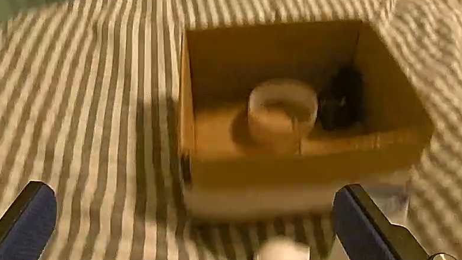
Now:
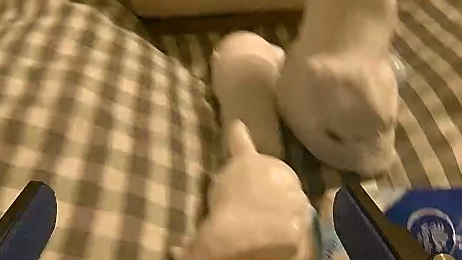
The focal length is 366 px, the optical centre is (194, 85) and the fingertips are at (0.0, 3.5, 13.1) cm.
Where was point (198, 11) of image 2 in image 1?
[242, 216]
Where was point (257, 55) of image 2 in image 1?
out of view
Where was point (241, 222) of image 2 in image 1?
out of view
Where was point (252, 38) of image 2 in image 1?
[285, 248]
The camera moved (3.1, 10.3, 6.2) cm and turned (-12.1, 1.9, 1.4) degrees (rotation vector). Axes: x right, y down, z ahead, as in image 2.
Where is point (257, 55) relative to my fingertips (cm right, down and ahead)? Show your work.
Same point in image 1: out of view, so can't triangulate
Estimated depth ≈ 22.0 cm
Right of the camera = (x − centre x) × depth / focal length = (257 − 194) × 22.0 / 366 = 3.8 cm
Down from the camera = (y − centre y) × depth / focal length = (55 − 85) × 22.0 / 366 = -1.8 cm
From the fingertips = (right, down, depth) − fingertips = (3.8, -1.8, 22.0) − (0.0, 3.5, 13.1) = (3.8, -5.3, 8.9) cm
Between the fingers? no
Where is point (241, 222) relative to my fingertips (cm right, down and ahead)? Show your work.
Same point in image 1: out of view, so can't triangulate
Estimated depth ≈ 11.0 cm
Right of the camera ≈ 1.5 cm
Down from the camera ≈ 4.3 cm
From the fingertips = (right, down, depth) − fingertips = (1.5, 4.3, 11.0) − (0.0, 3.5, 13.1) = (1.5, 0.8, -2.1) cm
Between the fingers? yes
